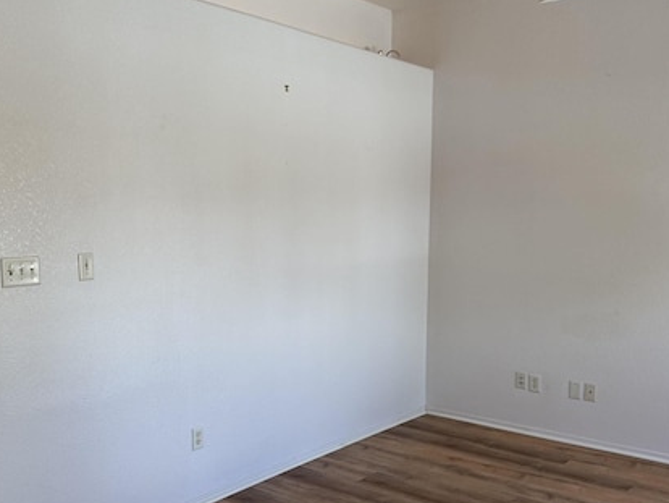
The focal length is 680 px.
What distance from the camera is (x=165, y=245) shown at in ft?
10.7

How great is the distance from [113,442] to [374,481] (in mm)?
1569

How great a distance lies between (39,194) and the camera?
2.72m

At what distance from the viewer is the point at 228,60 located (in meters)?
3.53

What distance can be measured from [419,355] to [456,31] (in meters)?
2.36

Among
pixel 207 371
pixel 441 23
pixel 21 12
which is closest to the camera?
pixel 21 12

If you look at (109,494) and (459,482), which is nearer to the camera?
(109,494)

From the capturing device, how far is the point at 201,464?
3454mm

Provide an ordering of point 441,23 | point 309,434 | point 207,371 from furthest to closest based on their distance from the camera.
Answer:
1. point 441,23
2. point 309,434
3. point 207,371

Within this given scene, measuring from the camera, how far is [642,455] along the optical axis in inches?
170

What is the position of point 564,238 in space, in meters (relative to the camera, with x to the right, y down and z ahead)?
(1.52, -0.08, 4.59)

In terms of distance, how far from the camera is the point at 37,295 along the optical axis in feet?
8.92

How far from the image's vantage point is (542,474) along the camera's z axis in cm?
401

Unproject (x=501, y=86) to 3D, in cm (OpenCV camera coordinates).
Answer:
(114, -113, 481)

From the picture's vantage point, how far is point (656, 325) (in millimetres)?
4260

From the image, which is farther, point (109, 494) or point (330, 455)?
point (330, 455)

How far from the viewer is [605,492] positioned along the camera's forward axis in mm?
3768

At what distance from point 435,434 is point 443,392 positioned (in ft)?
1.61

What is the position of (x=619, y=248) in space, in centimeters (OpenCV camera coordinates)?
(179, -1, 438)

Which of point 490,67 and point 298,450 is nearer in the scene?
point 298,450

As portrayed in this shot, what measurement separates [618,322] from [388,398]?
161cm

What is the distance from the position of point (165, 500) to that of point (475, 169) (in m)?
3.10

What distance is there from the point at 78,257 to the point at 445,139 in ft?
10.0
